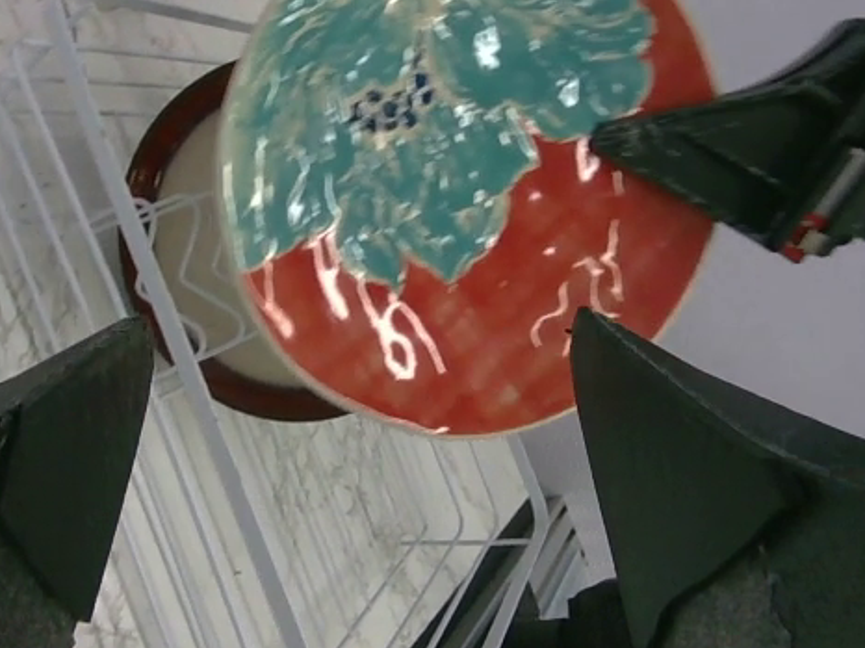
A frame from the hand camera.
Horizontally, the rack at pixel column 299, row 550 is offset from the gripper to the left.
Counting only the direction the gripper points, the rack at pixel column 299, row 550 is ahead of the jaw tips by 6.6 cm.
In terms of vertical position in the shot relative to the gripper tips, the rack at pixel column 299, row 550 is further down.
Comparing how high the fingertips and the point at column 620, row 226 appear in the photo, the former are lower.
